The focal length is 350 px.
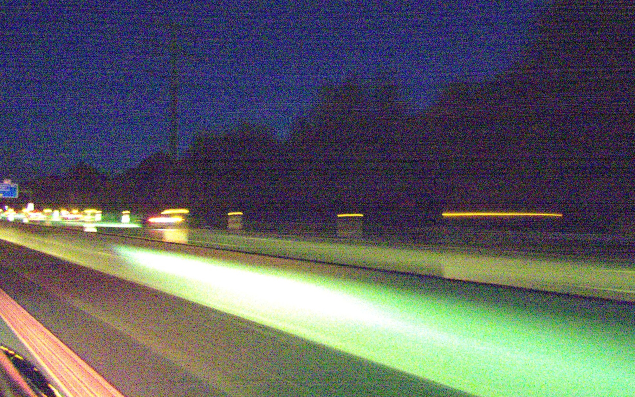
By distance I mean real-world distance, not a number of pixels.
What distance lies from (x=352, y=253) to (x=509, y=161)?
17.0 metres

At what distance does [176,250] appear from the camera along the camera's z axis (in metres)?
13.9

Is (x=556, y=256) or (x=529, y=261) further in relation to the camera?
(x=556, y=256)

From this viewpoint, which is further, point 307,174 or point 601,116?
point 307,174

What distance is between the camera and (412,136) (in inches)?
1151

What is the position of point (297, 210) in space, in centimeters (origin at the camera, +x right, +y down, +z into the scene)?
(-192, 108, 3254)

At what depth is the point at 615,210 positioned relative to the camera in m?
17.0

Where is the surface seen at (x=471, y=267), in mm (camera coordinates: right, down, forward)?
(4160, 1819, 9538)

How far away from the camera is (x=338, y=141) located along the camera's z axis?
1371 inches

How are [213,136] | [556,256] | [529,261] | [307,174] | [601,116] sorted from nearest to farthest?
1. [529,261]
2. [556,256]
3. [601,116]
4. [307,174]
5. [213,136]

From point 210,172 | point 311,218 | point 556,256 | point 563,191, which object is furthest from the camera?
point 210,172

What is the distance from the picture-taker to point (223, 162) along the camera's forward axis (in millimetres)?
44890

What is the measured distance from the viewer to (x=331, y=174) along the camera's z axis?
113 ft

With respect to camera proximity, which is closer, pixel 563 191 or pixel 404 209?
pixel 563 191

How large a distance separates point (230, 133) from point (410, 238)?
38.1 meters

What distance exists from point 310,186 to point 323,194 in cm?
141

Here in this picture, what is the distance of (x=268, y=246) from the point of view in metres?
15.2

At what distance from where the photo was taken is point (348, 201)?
2952 cm

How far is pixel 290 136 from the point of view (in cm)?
4694

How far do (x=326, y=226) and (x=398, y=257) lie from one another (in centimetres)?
1535

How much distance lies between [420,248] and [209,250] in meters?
8.78

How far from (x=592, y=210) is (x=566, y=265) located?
1085cm

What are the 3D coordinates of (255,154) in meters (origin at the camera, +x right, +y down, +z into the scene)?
(-7.45, -5.14, 41.93)
